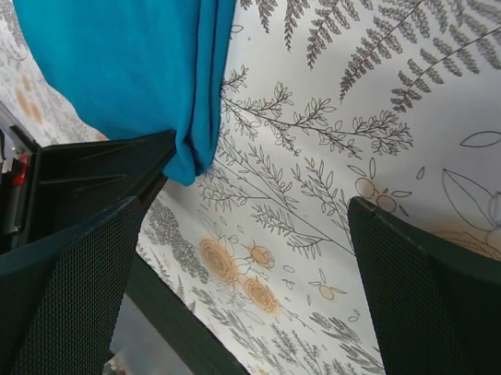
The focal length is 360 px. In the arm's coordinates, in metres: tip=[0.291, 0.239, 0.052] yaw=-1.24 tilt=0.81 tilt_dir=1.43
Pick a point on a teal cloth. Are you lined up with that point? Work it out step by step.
Teal cloth: at (125, 13)
Going straight down, the gripper lands at: (300, 167)
Offset right in the image ≈ -0.103 m
Offset up in the image ≈ 0.062 m
Image right, in the arm's axes = (cos(yaw), sin(yaw)) = (cos(-1.24), sin(-1.24)) = (0.325, -0.946)
Image up, in the arm's axes = (-sin(yaw), cos(yaw)) = (0.946, 0.325)
Move = offset right * image right + offset up * image up = -0.103 * (0.325, -0.946) + 0.062 * (0.946, 0.325) = (0.025, 0.118) m
Target = tip + move = (0.291, 0.239) + (0.025, 0.118) = (0.316, 0.357) m
Distance to move = sqrt(0.025^2 + 0.118^2) = 0.121 m
Lined up (within 0.02 m)? 0.121 >= 0.02, so no
